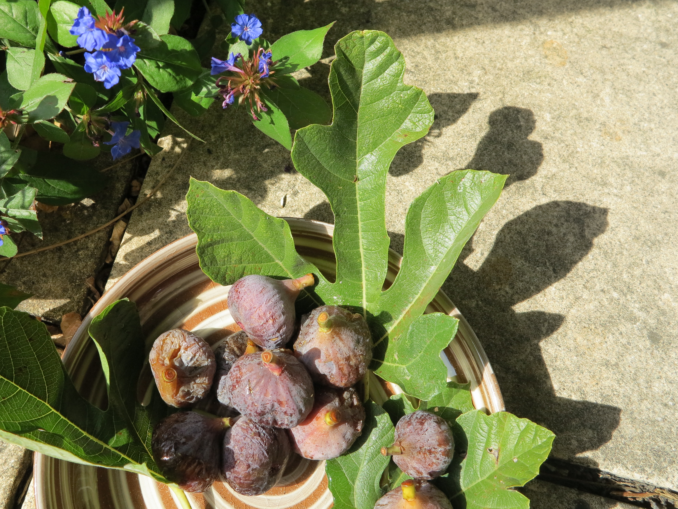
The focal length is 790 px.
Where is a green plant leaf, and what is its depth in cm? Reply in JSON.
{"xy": [361, 155], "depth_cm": 43.4}
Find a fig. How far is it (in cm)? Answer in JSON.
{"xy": [269, 388], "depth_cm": 39.0}
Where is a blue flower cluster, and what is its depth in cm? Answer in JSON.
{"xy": [103, 49], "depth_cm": 39.8}
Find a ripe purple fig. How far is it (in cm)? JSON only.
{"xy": [266, 307], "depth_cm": 40.6}
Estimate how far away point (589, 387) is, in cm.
51.3
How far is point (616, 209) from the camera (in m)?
0.548
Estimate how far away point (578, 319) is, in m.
0.527
